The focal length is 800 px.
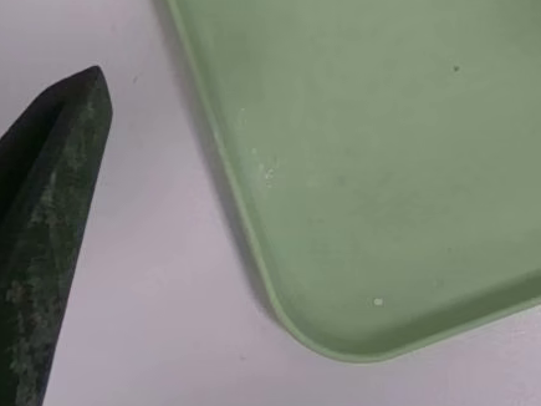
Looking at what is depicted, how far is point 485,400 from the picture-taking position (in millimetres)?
294

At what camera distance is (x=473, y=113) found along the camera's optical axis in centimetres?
28.2

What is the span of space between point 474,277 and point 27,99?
0.17m

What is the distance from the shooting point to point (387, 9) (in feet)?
0.92

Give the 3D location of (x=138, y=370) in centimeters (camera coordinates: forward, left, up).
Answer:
(29.6, 4.5, -5.8)

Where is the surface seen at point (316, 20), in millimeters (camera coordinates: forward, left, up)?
(280, -17, 65)

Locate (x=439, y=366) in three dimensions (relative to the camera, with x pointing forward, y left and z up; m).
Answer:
(0.294, -0.062, -0.059)

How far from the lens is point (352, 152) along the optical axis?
0.935ft

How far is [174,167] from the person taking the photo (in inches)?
11.36

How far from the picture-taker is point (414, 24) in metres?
0.28

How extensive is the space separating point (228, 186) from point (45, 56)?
0.257 feet

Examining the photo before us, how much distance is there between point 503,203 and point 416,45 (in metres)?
0.07

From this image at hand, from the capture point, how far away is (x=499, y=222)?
0.939 feet

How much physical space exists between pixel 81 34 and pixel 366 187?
114 millimetres

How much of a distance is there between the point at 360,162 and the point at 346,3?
57 millimetres

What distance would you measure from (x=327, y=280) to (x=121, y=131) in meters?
0.09

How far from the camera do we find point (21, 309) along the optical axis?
0.09 m

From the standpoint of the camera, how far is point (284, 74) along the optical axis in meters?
0.28
